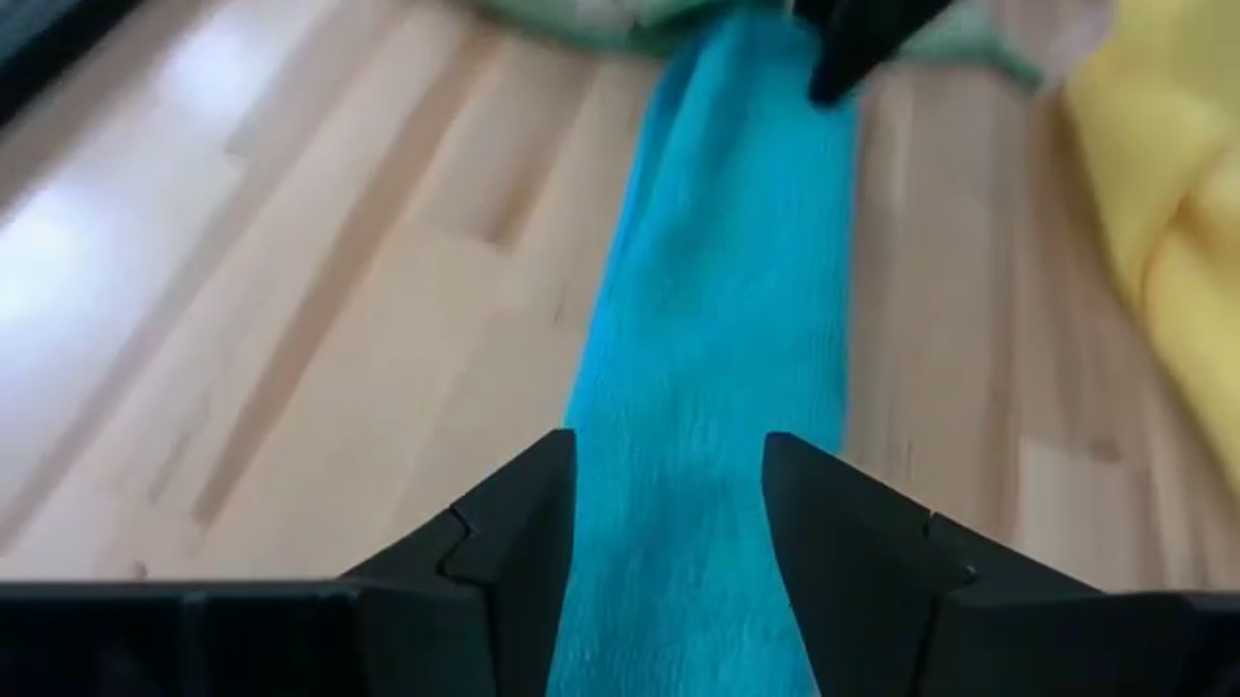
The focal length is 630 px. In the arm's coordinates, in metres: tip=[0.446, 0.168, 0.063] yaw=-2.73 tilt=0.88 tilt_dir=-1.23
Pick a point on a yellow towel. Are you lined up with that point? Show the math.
Yellow towel: pixel (1151, 90)
Going straight down, the gripper lands at: (646, 546)
Gap right in the picture ≈ 0.197 m
Gap up in the picture ≈ 0.168 m
Picture right, in the arm's axes = (cos(yaw), sin(yaw)) = (cos(-2.73), sin(-2.73)) = (-0.916, -0.400)
Picture up, in the arm's axes = (-sin(yaw), cos(yaw)) = (0.400, -0.916)
Move = gap right · picture right + gap up · picture up = 0.197 · (-0.916, -0.400) + 0.168 · (0.400, -0.916) = (-0.113, -0.233) m
New position = tip + move = (0.446, 0.168) + (-0.113, -0.233) = (0.333, -0.065) m
Distance to move = √((-0.113)² + (-0.233)²) = 0.259 m
Lined up (within 0.02 m)? 0.259 ≥ 0.02, so no
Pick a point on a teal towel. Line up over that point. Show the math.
Teal towel: pixel (717, 347)
Going straight down, the gripper lands at: (646, 546)
Gap right in the picture ≈ 0.023 m
Gap up in the picture ≈ 0.060 m
Picture right, in the arm's axes = (cos(yaw), sin(yaw)) = (cos(-2.73), sin(-2.73)) = (-0.916, -0.400)
Picture up, in the arm's axes = (-sin(yaw), cos(yaw)) = (0.400, -0.916)
Move = gap right · picture right + gap up · picture up = 0.023 · (-0.916, -0.400) + 0.060 · (0.400, -0.916) = (0.003, -0.064) m
New position = tip + move = (0.446, 0.168) + (0.003, -0.064) = (0.449, 0.104) m
Distance to move = √(0.003² + (-0.064)²) = 0.064 m
Lined up before the move (within 0.02 m)? 0.064 ≥ 0.02, so no
